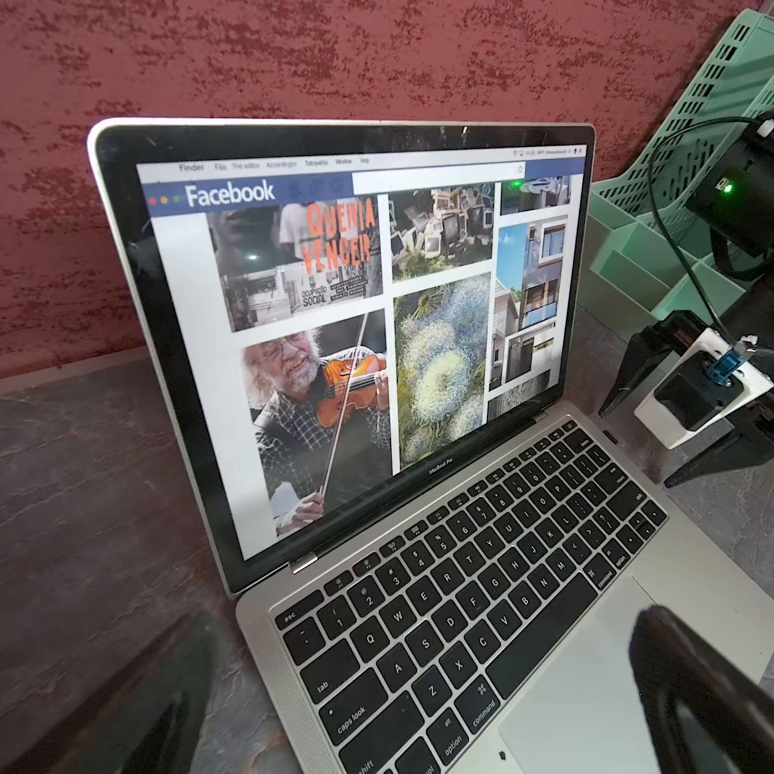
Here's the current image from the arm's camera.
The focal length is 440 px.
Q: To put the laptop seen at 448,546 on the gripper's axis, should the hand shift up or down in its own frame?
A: down
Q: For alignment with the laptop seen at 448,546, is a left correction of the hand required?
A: nope
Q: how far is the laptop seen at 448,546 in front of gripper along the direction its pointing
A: 14.4 cm
